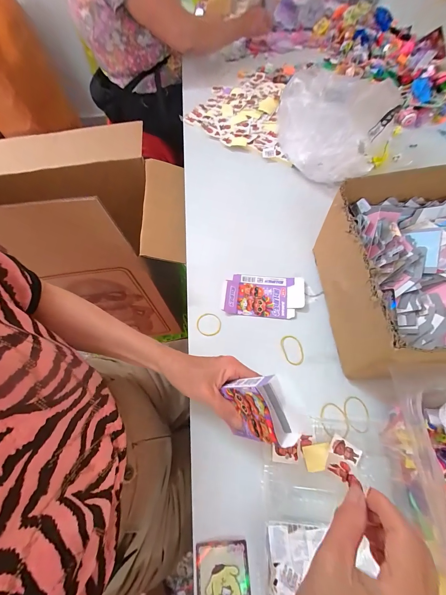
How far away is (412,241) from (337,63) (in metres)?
0.797

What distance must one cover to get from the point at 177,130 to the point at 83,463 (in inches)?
40.13

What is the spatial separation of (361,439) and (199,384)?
250 millimetres

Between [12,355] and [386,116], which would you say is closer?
[12,355]

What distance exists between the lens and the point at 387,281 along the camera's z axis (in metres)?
0.393

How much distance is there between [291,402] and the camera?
39.9 cm

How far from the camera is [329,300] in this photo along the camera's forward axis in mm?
467

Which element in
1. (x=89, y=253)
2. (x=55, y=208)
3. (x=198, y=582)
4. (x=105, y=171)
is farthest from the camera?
(x=105, y=171)

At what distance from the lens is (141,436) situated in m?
0.365

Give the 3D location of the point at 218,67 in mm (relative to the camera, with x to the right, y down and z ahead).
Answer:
(-17, -785, 880)

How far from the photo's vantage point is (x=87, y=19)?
0.745m

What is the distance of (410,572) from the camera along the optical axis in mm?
157

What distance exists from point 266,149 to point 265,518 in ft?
2.402

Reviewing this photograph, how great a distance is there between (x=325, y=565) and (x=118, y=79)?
1.228 m

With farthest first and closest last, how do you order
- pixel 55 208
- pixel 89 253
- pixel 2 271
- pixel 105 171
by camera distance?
pixel 105 171 > pixel 89 253 > pixel 55 208 > pixel 2 271

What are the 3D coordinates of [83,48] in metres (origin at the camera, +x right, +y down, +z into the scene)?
(-0.699, -1.250, 1.294)

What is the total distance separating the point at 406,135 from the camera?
69.0 cm

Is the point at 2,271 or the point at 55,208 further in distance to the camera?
the point at 55,208

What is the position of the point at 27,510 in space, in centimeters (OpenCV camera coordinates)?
(-14.9, 16.2, 19.6)

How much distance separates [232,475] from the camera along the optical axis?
1.172 ft

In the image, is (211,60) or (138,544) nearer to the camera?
(138,544)

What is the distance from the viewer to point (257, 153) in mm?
655

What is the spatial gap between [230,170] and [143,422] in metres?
0.647
